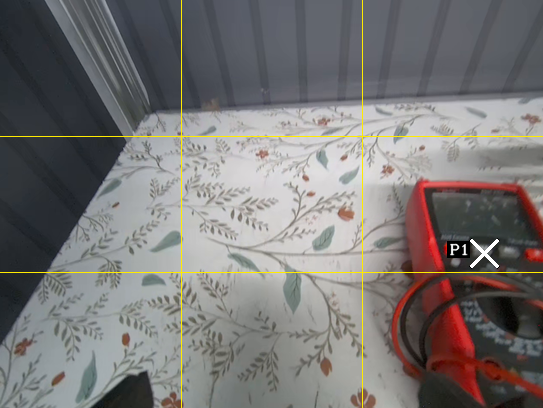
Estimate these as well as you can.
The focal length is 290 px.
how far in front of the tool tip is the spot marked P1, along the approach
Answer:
around 91mm
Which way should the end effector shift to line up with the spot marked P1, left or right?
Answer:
right
